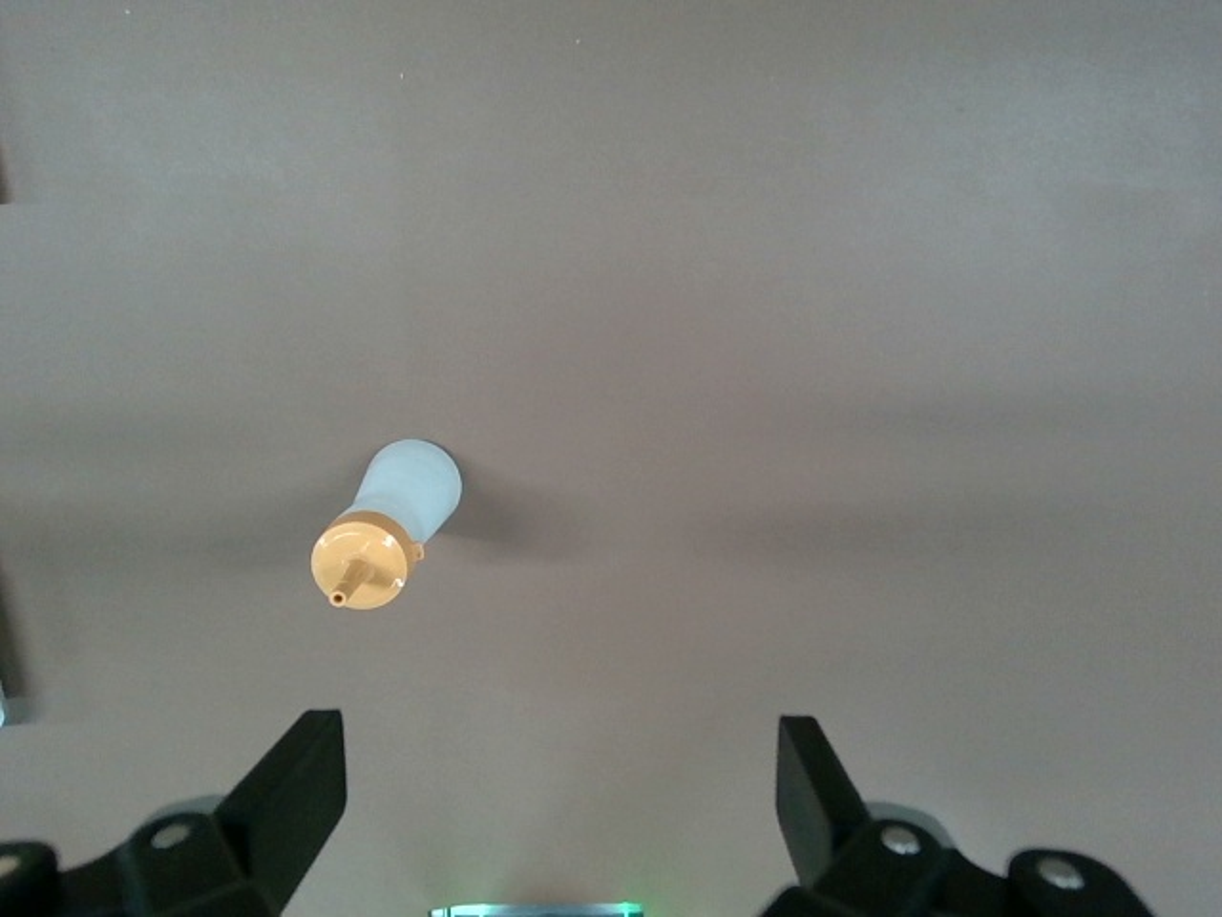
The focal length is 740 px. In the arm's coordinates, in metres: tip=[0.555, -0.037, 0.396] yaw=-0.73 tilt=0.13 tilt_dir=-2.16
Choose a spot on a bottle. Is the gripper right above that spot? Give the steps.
Bottle: at (390, 522)
Going straight down, the gripper lands at: (585, 412)
Error right in the picture ≈ -0.109 m
Error up in the picture ≈ -0.036 m
Picture right, in the arm's axes = (cos(yaw), sin(yaw)) = (cos(-0.73), sin(-0.73)) = (0.745, -0.667)
Picture up, in the arm's axes = (-sin(yaw), cos(yaw)) = (0.667, 0.745)
Move = error right × picture right + error up × picture up = -0.109 × (0.745, -0.667) + (-0.036) × (0.667, 0.745) = (-0.105, 0.046) m
Goal = tip + move = (0.555, -0.037) + (-0.105, 0.046) = (0.450, 0.009) m
Distance to move = √((-0.105)² + 0.046²) = 0.115 m
Lined up (within 0.02 m)? 0.115 ≥ 0.02, so no
